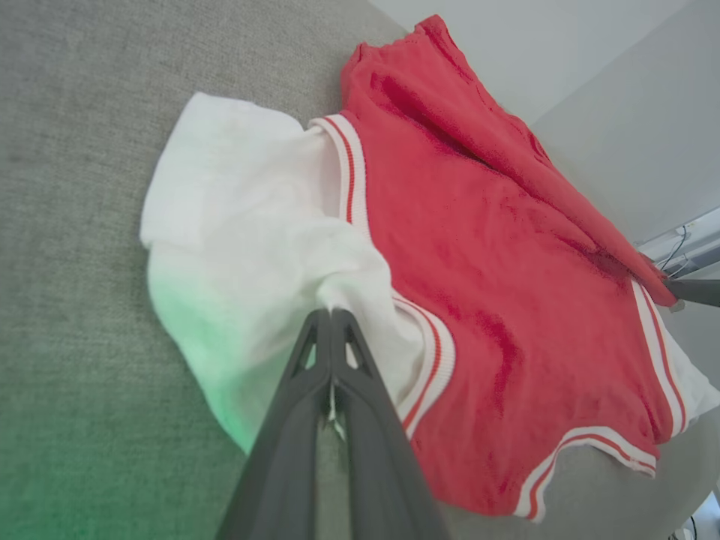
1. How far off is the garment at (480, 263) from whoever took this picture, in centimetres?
Roughly 19.8 cm
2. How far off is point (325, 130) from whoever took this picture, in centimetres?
Roughly 13.8 cm
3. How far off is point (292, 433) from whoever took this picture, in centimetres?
Roughly 6.4 cm
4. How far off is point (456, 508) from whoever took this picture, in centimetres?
Roughly 14.3 cm
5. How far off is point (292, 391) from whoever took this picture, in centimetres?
Roughly 7.2 cm
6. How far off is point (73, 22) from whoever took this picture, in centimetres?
Roughly 10.9 cm
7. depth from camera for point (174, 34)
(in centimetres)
Roughly 13.3 cm
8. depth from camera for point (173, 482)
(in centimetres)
Roughly 8.6 cm
